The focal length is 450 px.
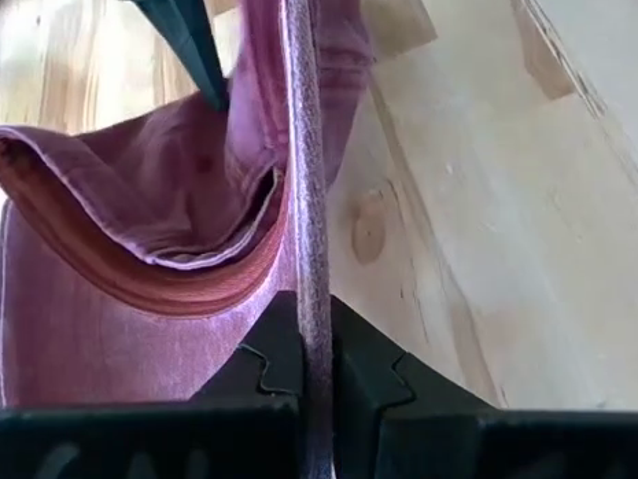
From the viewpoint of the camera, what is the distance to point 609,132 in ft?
0.681

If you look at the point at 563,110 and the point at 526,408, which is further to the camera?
the point at 563,110

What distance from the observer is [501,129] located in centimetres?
22.4

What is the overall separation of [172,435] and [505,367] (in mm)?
177

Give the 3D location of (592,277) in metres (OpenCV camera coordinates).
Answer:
(0.109, 0.015, 0.187)

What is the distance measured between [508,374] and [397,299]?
5.3 centimetres

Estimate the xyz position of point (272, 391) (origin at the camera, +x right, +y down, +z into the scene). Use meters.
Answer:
(-0.007, 0.021, 0.061)

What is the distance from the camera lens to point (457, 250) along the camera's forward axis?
208 mm

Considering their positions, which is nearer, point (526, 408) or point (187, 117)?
point (526, 408)

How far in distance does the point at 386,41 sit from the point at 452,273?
148 millimetres

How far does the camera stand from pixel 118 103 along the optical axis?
1.072 ft

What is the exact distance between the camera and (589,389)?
174mm

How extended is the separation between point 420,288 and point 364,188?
61 mm

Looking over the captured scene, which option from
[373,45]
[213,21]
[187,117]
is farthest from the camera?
[213,21]

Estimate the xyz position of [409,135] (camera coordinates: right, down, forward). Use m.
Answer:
(0.047, -0.055, 0.238)

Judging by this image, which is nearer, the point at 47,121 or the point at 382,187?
the point at 382,187

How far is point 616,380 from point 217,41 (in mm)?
307

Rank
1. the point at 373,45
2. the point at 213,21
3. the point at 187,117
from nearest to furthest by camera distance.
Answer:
the point at 187,117 → the point at 373,45 → the point at 213,21

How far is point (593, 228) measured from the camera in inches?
7.65

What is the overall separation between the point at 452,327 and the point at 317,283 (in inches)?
5.12

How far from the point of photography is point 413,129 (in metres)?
0.238

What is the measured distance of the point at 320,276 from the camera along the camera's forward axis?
0.083 m

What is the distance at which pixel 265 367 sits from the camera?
0.068 m
